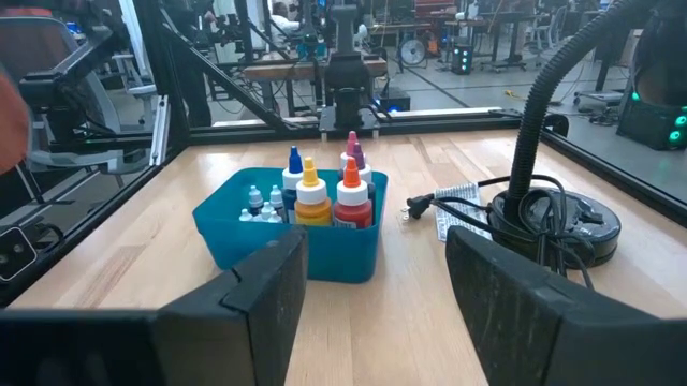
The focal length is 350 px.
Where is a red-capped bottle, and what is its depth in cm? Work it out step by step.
Location: (354, 205)
Edges: (337, 193), (367, 193)
Apparent size = 367 − 337 = 30 px
Physical size ≈ 2.5 cm
Depth = focal length × physical size ÷ apparent size = 350 × 2.5 ÷ 30 = 29.2 cm
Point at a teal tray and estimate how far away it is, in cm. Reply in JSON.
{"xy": [341, 248], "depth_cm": 29.9}
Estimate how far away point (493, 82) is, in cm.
374.4
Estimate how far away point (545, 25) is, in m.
3.747
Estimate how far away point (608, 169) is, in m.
0.510
